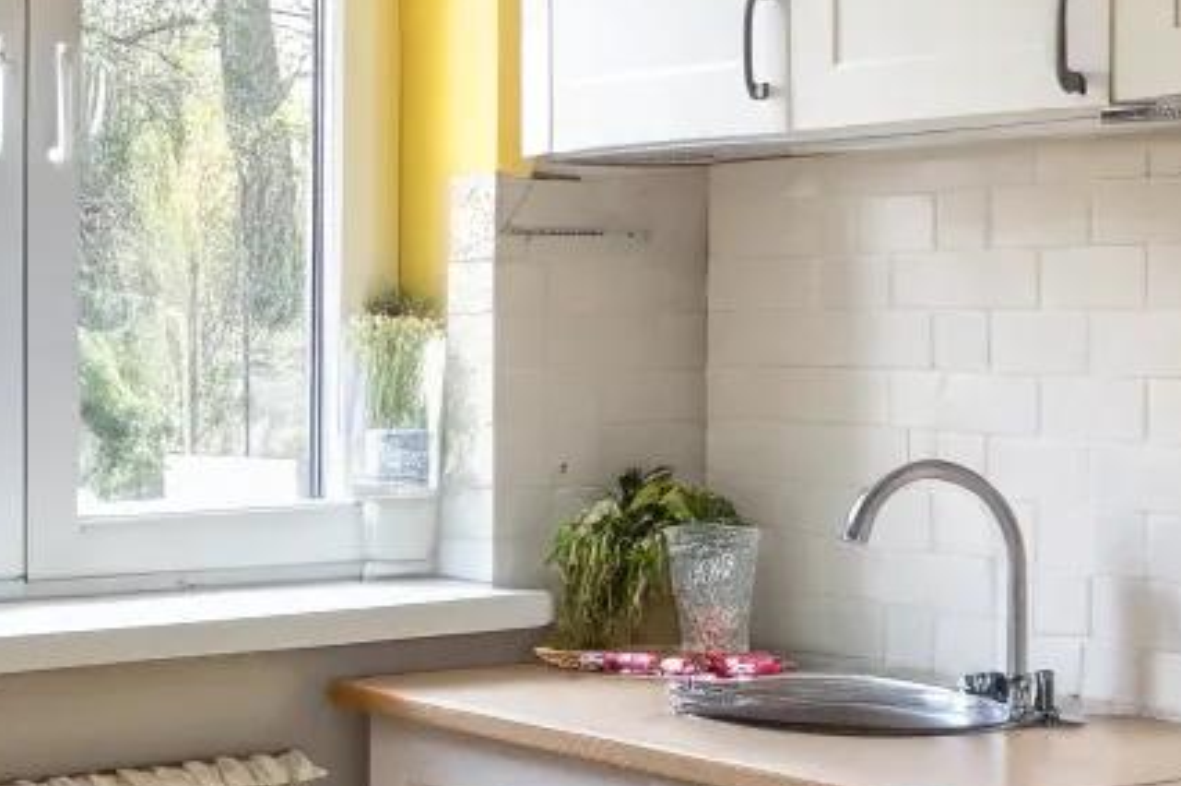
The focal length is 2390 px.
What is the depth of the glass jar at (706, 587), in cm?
311.3
